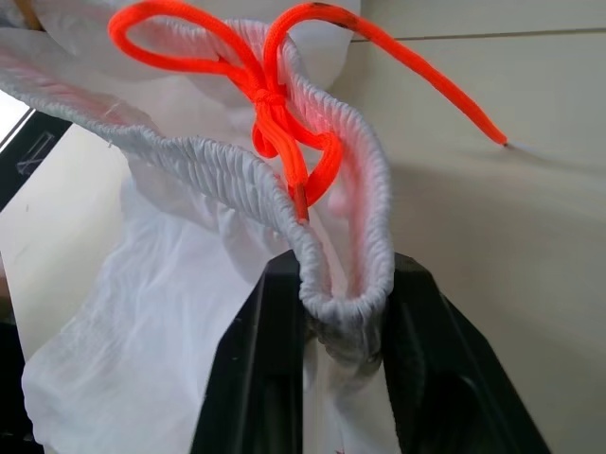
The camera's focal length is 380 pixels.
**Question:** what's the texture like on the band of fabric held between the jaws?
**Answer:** it's gathered into lots of small ribbed wrinkles.

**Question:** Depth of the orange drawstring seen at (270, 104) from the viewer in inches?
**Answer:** 4.0

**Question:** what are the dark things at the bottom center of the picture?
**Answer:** they're the black jaws of a gripper.

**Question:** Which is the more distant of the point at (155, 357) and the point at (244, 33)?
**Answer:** point at (155, 357)

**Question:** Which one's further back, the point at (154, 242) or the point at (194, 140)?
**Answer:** point at (154, 242)

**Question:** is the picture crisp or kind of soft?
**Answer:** a bit soft and grainy

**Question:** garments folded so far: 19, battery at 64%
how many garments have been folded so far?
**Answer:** 19 garments

